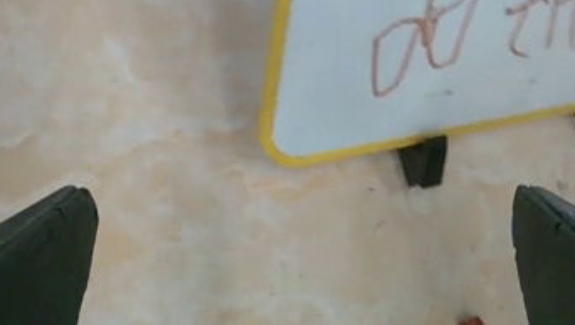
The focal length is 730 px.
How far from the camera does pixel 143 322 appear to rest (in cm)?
34.0

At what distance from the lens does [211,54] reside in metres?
0.397

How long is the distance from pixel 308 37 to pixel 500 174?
18.7cm

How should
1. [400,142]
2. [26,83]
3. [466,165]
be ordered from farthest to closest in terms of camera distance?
[466,165], [400,142], [26,83]

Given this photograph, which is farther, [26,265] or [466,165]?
[466,165]

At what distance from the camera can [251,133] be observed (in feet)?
1.284

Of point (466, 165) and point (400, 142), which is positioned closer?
point (400, 142)

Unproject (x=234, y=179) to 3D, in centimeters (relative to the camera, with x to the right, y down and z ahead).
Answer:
(-2.7, 0.8, 38.0)

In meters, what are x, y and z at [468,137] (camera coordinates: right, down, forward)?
(0.112, -0.016, 0.447)

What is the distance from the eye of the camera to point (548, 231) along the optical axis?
0.418 feet

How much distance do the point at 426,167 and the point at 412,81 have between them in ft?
0.167

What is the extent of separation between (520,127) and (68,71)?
0.922 ft

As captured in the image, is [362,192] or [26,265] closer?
[26,265]

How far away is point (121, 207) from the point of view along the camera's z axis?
0.353 m

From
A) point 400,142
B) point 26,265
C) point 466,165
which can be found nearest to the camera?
point 26,265

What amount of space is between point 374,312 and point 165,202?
12.3cm

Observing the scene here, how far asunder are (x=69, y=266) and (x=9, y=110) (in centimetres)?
23.4

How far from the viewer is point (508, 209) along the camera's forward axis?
441 millimetres

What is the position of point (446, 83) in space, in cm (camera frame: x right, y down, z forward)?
(8.4, -4.2, 38.1)

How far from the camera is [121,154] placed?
361mm

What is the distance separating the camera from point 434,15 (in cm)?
34.9

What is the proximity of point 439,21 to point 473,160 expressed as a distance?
120 mm

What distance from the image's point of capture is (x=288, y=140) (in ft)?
1.154
